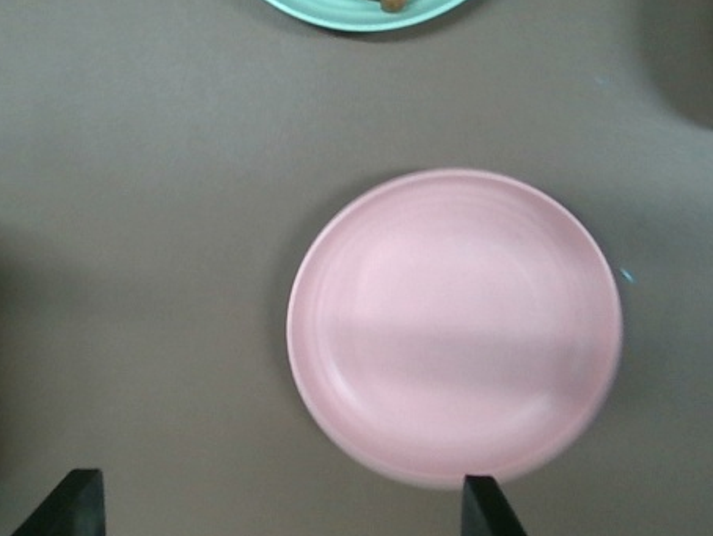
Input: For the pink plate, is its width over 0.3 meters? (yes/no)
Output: no
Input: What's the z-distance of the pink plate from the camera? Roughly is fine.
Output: 0.39 meters
